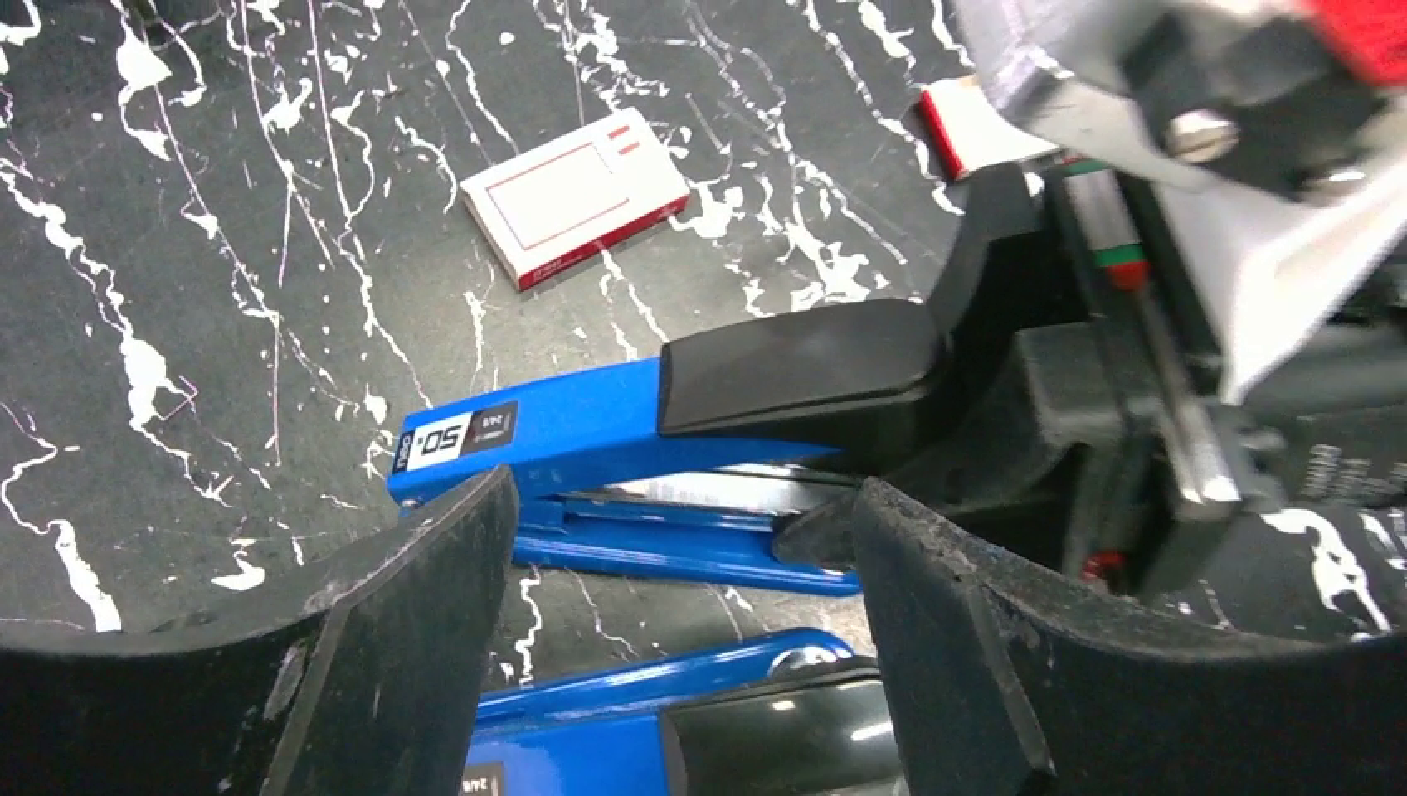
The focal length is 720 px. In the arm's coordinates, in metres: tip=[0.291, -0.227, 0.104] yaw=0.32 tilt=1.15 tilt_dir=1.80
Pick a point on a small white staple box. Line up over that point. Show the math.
Small white staple box: at (564, 199)
Spot straight below the gripper: (638, 522)
Gap right in the image: about -0.025 m
Gap up in the image: about 0.109 m
Image right, in the arm's axes = (cos(yaw), sin(yaw)) = (cos(0.32), sin(0.32)) = (0.949, 0.315)
Image up, in the arm's axes = (-sin(yaw), cos(yaw)) = (-0.315, 0.949)
Move = gap right * image right + gap up * image up = -0.025 * (0.949, 0.315) + 0.109 * (-0.315, 0.949) = (-0.058, 0.096) m
New position = tip + move = (0.291, -0.227) + (-0.058, 0.096) = (0.233, -0.131) m
Length of the move = sqrt((-0.058)^2 + 0.096^2) = 0.112 m
Lined up before moving (within 0.02 m)? 0.112 >= 0.02, so no
